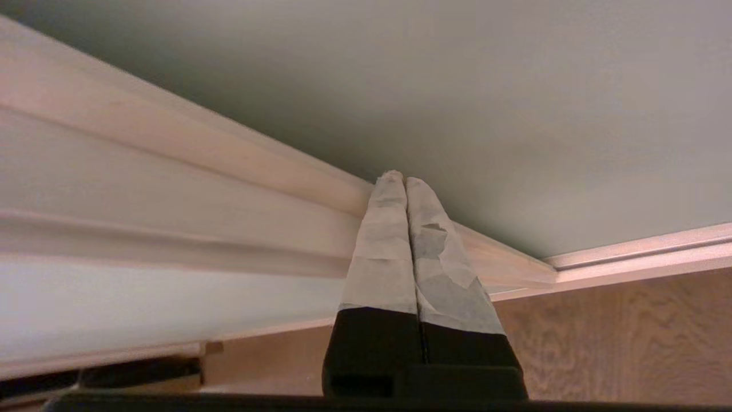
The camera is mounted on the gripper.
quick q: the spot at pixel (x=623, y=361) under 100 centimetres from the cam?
Yes
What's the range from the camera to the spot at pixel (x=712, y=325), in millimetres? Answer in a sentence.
The range from the camera to the spot at pixel (x=712, y=325) is 546 millimetres.
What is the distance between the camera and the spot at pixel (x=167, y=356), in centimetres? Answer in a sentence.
From the lens, the spot at pixel (x=167, y=356) is about 106.6 centimetres away.
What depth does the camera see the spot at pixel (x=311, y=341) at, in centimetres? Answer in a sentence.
From where the picture was taken, the spot at pixel (x=311, y=341) is about 90.1 centimetres away.
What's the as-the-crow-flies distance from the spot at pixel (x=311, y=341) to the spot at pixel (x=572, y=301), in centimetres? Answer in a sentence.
In the real scene, the spot at pixel (x=311, y=341) and the spot at pixel (x=572, y=301) are separated by 58.5 centimetres, point to point.
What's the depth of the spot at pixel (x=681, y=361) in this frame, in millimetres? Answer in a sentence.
The spot at pixel (x=681, y=361) sits 554 millimetres from the camera.
